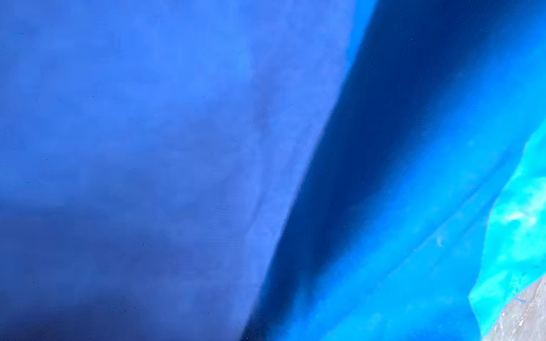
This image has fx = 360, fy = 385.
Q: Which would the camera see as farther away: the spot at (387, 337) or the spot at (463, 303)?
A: spot at (463, 303)
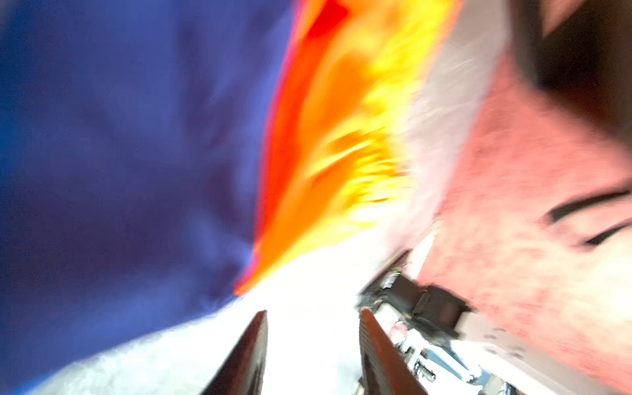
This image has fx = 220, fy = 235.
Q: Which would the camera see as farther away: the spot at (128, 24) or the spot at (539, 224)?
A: spot at (539, 224)
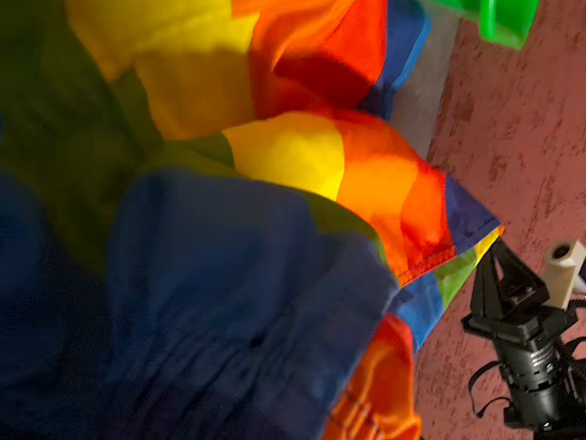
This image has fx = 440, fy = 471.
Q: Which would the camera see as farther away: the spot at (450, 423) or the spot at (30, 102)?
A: spot at (450, 423)
